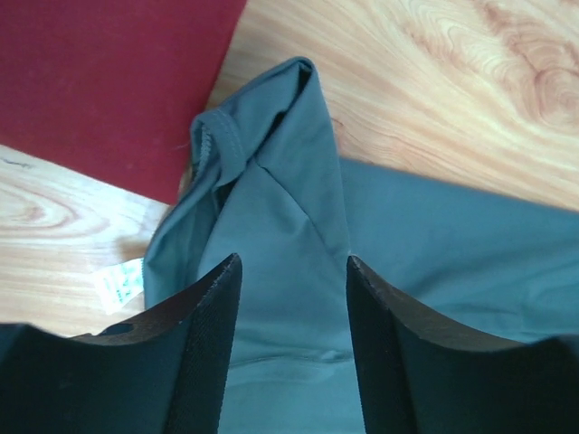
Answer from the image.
Q: Please tell me the depth of the spot at (27, 260) as seen from the camera. Give it in cm. Digits only.
A: 19.4
Q: 9 centimeters: is the spot at (144, 158) farther than that from the camera? Reply YES or NO.
A: YES
Q: distance from camera to the spot at (491, 155)? Give it in cm. Digits only.
A: 25.7
Q: How far apart, point to point, are the spot at (27, 260) and the spot at (491, 155)? Give it in cm. Digits only.
A: 30.7
Q: Estimate depth: the spot at (410, 415). Give it in cm. Digits only.
A: 6.9
Q: Please report the distance between the lens and the spot at (333, 391). Give it in cm. Digits only.
A: 27.4
